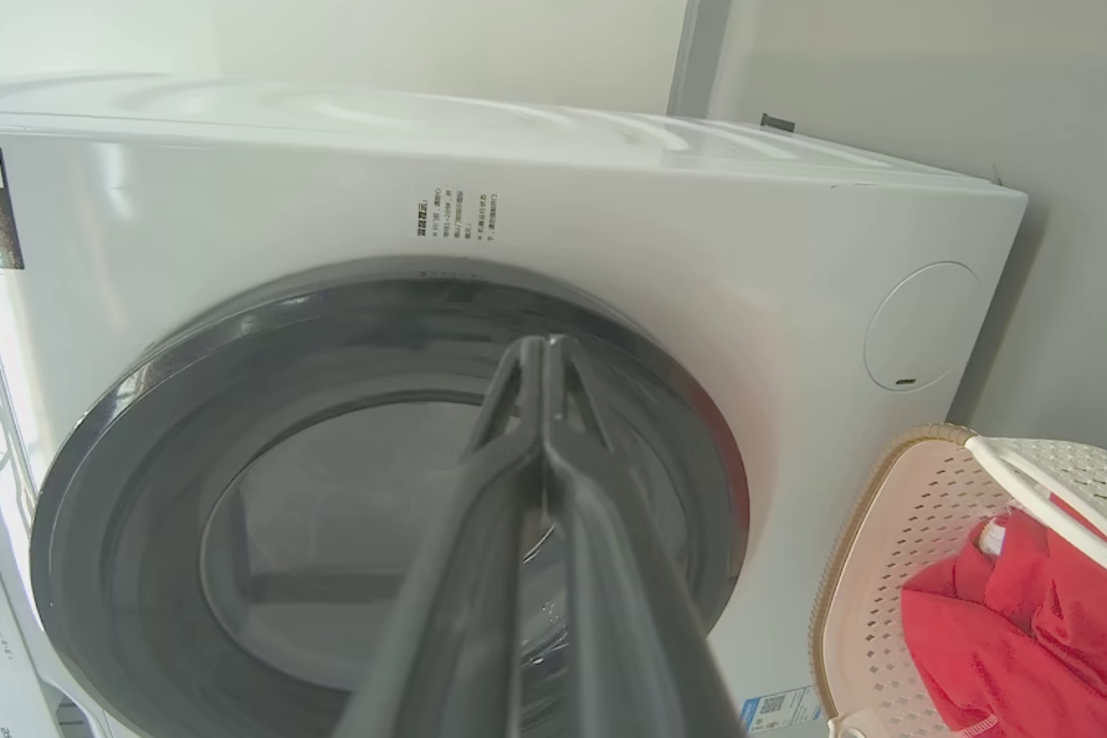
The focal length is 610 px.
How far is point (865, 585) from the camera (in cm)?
48.8
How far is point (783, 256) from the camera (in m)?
0.429
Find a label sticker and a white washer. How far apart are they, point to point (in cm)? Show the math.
Label sticker: pixel (455, 213), depth ≈ 37.4 cm
White washer: pixel (206, 275), depth ≈ 35.7 cm
Offset across the image ≈ 14.8 cm
Depth offset = 37.4 - 35.7 = 1.7 cm
Total distance = sqrt(offset across the image^2 + depth offset^2) = sqrt(14.8^2 + 1.7^2) = 14.9 cm
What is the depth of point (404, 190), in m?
0.364
